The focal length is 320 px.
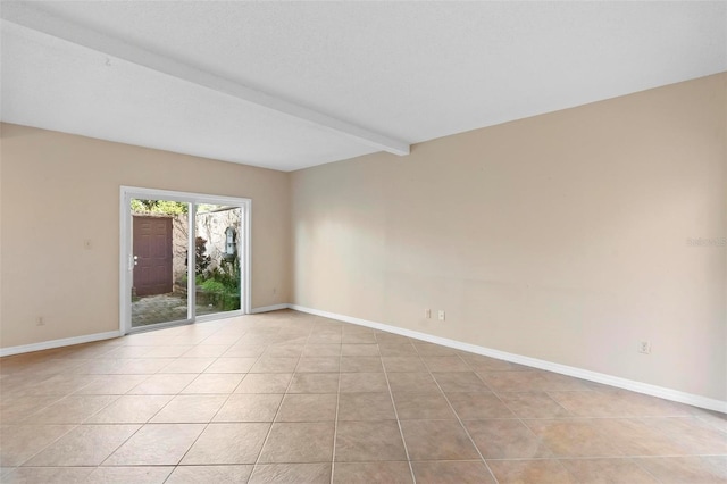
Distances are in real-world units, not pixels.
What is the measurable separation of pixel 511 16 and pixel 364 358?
3.36 meters

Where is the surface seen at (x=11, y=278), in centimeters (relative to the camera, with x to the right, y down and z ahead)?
(-413, 43, 371)

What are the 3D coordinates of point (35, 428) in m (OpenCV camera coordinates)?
(-2.34, 1.34, 2.26)

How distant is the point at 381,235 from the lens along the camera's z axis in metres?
4.90

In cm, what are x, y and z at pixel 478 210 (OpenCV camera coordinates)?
(142, -38, 389)

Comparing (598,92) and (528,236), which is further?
(528,236)

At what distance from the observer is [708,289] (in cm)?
259

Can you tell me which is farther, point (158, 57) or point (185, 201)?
point (185, 201)

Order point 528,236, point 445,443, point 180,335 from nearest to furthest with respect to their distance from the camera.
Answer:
point 445,443, point 528,236, point 180,335

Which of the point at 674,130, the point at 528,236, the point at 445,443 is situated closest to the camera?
the point at 445,443

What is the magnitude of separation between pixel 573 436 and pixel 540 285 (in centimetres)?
158

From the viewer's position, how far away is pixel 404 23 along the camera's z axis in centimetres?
199

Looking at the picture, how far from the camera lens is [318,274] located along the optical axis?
229 inches

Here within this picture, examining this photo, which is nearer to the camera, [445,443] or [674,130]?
[445,443]

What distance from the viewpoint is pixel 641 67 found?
2504 millimetres

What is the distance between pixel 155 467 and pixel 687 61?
465cm

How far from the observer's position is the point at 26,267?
3.80 meters

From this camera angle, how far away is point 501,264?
3.71 meters

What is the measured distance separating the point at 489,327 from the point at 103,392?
396 centimetres

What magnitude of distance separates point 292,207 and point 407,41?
15.0ft

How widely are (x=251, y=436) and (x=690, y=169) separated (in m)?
4.07

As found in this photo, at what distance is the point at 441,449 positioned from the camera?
6.81 ft

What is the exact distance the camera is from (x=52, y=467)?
188 cm
